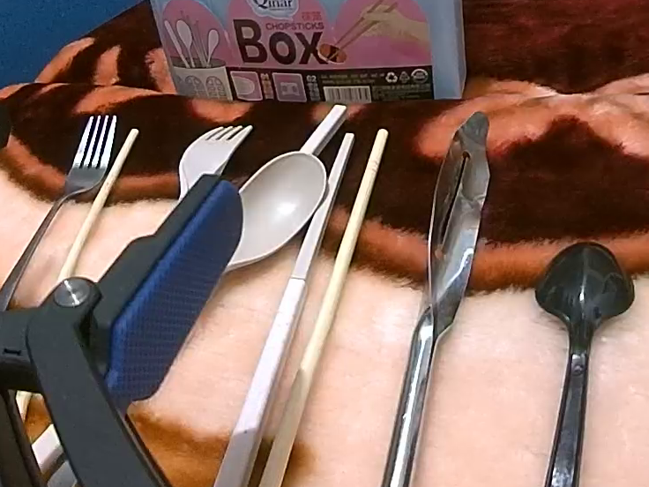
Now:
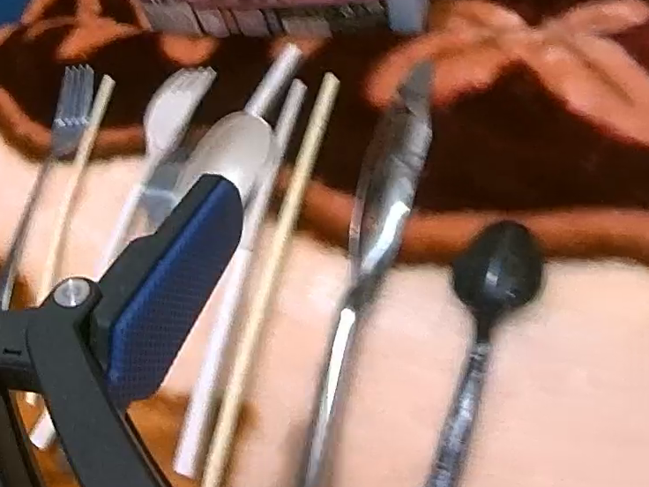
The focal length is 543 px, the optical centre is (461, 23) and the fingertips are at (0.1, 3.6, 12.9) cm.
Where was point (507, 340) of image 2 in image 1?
[604, 352]
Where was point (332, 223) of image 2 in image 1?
[395, 258]
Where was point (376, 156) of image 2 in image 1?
[442, 191]
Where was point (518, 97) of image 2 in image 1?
[572, 145]
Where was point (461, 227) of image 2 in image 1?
[536, 252]
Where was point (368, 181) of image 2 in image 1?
[437, 213]
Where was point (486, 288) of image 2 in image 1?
[574, 305]
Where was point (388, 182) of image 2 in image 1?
[454, 215]
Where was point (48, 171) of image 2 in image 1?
[61, 209]
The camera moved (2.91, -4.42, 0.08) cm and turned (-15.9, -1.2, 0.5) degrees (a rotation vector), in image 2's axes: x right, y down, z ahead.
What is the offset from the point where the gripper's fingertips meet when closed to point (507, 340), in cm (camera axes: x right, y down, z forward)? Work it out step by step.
In image 1: (604, 352)
Lens distortion: large, but it has little effect on this depth
Corrected for the turn = (604, 352) rotated by (15.9, 1.2, -0.5) degrees = (601, 172)
Shift in y = 172 - 340 = -168 px
Pixels from centre = 172 - 23 = 149 px
Depth = (focal length × move down - pixels from centre × move ahead) / shift = (543 × (-4.42) - 149 × 0.08) / (-168) = (-2400.06 - 11.92) / (-168) = -2411.98 / (-168) = 14.4 cm
Right of the camera ≈ 1.4 cm
Down from the camera ≈ 9.6 cm
From the fingertips = (right, down, depth) - fingertips = (1.4, 9.6, 14.4) - (0.1, 3.6, 12.9) = (1.3, 6.0, 1.5) cm
Between the fingers? no
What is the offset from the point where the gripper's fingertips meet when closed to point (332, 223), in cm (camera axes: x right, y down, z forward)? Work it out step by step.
In image 1: (395, 258)
Lens distortion: large, but it has little effect on this depth
Corrected for the turn = (395, 258) rotated by (15.9, 1.2, -0.5) degrees = (412, 95)
Shift in y = 95 - 223 = -128 px
Pixels from centre = 95 - 23 = 72 px
Depth = (focal length × move down - pixels from centre × move ahead) / shift = (543 × (-4.42) - 72 × 0.08) / (-128) = (-2400.06 - 5.76) / (-128) = -2405.82 / (-128) = 18.8 cm
Right of the camera ≈ -4.8 cm
Down from the camera ≈ 7.4 cm
From the fingertips = (right, down, depth) - fingertips = (-4.8, 7.4, 18.8) - (0.1, 3.6, 12.9) = (-4.9, 3.8, 5.9) cm
Between the fingers? no
